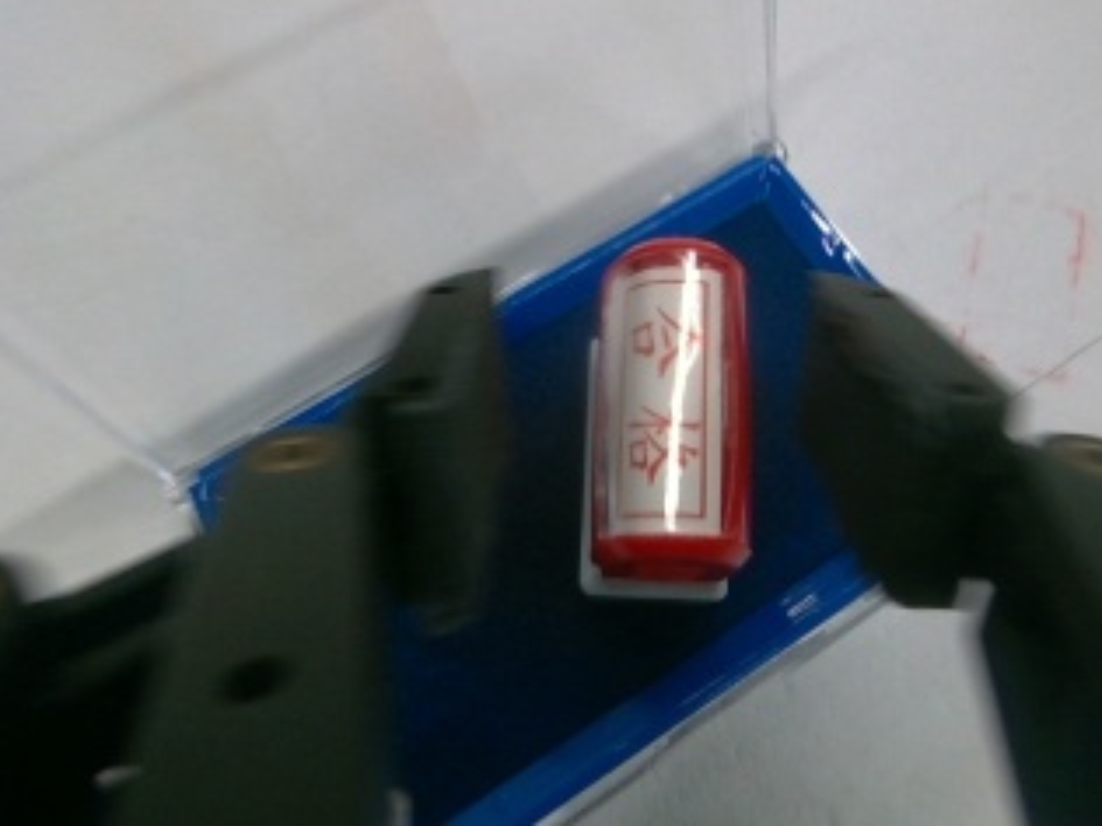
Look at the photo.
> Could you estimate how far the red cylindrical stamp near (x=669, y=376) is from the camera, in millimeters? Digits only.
103
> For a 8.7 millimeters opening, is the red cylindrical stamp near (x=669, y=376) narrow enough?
Nope
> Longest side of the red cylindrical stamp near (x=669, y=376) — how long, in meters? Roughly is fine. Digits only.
0.05
